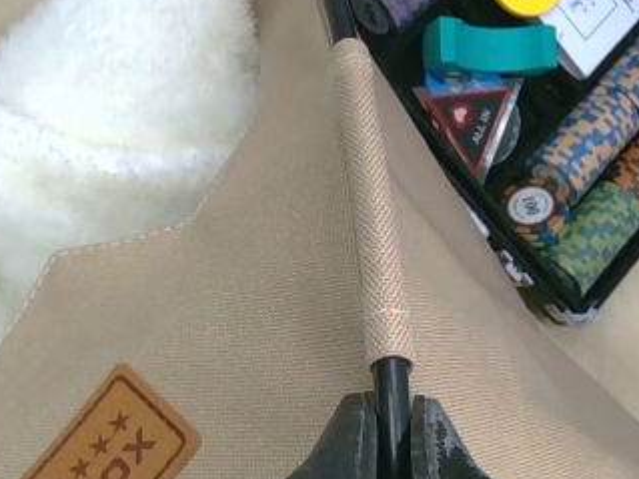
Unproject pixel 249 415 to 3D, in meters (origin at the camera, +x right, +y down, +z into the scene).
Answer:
(-0.014, 0.036, 0.159)

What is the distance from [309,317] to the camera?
0.531 ft

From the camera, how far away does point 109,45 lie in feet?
0.86

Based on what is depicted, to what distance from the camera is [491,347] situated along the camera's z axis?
161 mm

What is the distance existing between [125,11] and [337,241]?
0.14m

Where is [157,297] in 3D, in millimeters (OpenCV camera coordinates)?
(-37, 14, 188)

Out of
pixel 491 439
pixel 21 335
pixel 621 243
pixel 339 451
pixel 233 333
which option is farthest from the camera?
pixel 621 243

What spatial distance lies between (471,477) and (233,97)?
0.629 ft

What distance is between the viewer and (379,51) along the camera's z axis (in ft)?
1.48

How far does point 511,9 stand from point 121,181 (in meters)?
0.30

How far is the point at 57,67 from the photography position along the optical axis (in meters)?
0.26

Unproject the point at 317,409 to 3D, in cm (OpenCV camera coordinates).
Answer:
(0.0, 3.3, 15.2)

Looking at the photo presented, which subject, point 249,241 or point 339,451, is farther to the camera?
point 249,241

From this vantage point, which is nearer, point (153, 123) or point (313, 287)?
point (313, 287)

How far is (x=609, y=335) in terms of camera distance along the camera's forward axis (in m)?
0.51

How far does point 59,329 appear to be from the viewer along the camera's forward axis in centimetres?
19.9

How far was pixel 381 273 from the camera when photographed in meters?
0.14

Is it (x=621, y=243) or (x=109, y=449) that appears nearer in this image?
(x=109, y=449)

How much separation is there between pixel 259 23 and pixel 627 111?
0.30 meters

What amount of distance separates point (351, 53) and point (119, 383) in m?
0.09

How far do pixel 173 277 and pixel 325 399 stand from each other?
0.182 feet

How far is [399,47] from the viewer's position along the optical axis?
0.46 m

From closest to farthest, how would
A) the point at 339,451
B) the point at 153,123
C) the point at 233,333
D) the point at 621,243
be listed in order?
the point at 339,451 → the point at 233,333 → the point at 153,123 → the point at 621,243
